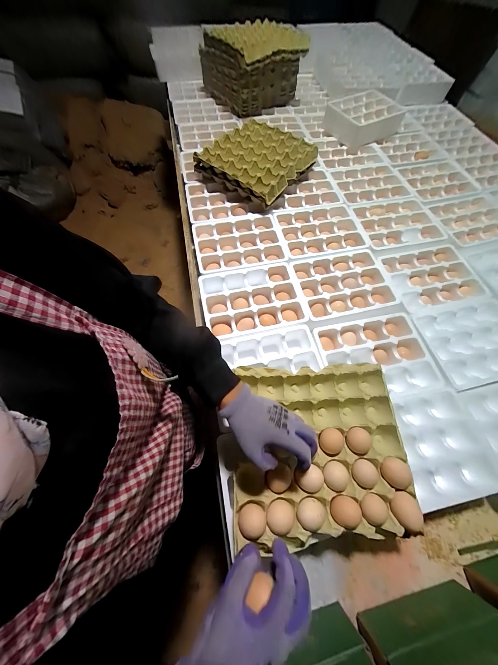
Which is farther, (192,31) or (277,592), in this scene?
(192,31)

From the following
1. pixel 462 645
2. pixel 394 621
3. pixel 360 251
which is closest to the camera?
pixel 462 645

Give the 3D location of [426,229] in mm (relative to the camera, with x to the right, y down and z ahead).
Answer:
(545, -316, 678)

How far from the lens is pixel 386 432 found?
16.09 inches

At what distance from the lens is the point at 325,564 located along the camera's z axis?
408 millimetres

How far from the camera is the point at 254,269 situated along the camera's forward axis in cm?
59.5

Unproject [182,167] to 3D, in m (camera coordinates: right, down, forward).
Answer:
(-0.248, -0.612, 0.817)

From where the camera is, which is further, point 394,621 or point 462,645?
point 394,621

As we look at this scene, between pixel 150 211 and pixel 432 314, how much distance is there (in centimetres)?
235.8

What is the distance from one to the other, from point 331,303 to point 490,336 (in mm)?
376

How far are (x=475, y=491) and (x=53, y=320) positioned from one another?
26.59 inches

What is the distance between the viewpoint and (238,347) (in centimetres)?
54.4

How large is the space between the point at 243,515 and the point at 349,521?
0.537ft

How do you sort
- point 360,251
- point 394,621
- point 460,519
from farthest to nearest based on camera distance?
point 360,251, point 460,519, point 394,621

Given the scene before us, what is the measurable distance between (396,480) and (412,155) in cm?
111.1

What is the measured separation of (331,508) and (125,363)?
38.5 centimetres

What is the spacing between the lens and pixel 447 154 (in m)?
0.87

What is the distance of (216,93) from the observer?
103.0cm

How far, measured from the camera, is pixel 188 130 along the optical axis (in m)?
0.92

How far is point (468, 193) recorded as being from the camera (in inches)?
30.29

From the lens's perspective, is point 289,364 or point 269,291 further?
point 269,291

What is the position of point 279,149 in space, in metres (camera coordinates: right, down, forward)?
(0.103, -0.611, 0.735)

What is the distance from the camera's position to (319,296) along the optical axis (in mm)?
558
